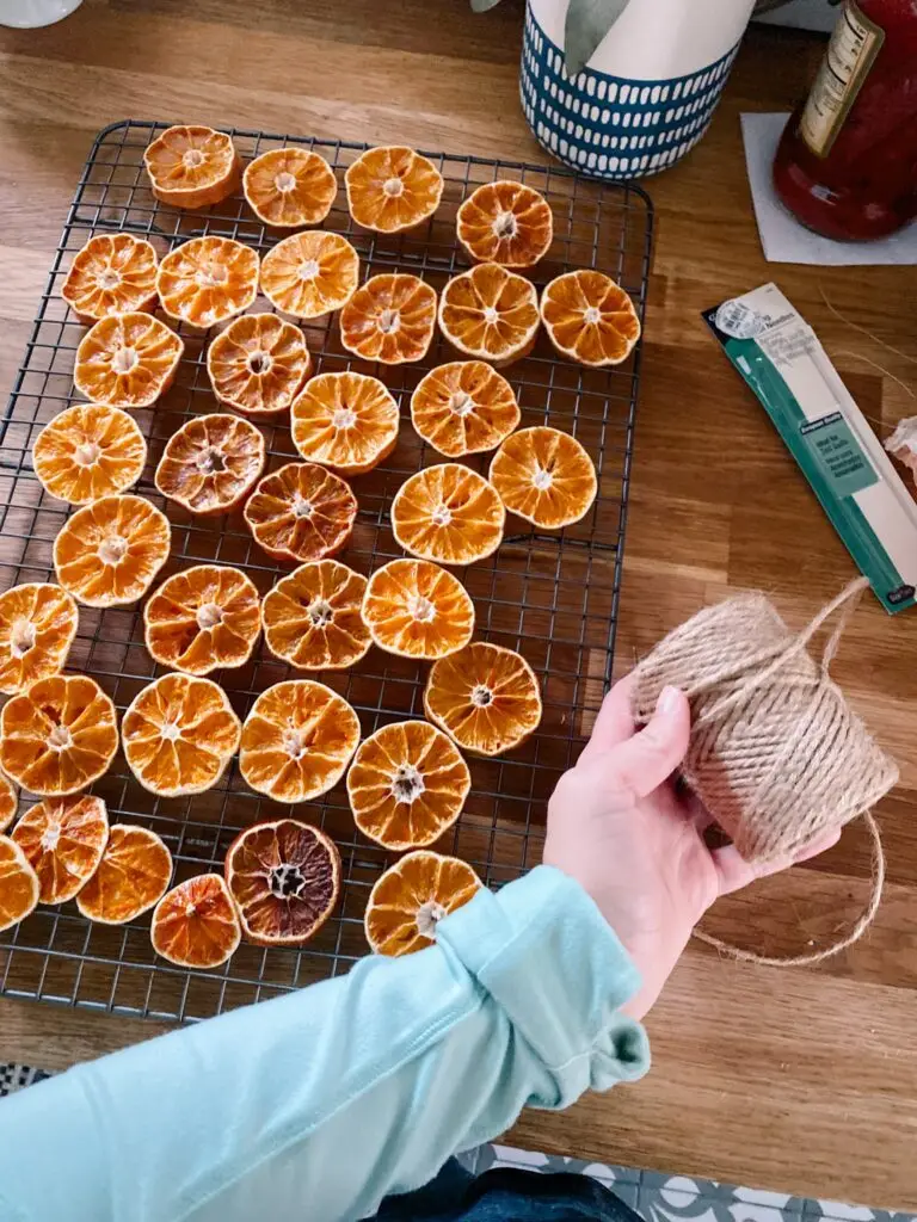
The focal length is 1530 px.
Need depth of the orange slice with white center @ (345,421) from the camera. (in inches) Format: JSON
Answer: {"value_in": 27.4}
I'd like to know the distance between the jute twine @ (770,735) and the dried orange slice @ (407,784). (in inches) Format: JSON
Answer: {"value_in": 6.7}
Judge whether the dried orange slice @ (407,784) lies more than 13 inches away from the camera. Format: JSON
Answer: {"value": true}
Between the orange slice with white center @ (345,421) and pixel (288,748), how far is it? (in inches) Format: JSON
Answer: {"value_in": 6.0}
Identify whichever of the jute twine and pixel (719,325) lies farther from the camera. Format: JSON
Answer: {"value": "pixel (719,325)"}
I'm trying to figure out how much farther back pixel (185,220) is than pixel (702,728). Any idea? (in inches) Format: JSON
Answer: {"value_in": 7.4}
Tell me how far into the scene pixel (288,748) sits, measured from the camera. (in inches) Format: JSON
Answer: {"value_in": 25.9}
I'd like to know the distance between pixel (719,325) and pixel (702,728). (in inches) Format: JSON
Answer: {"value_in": 10.0}
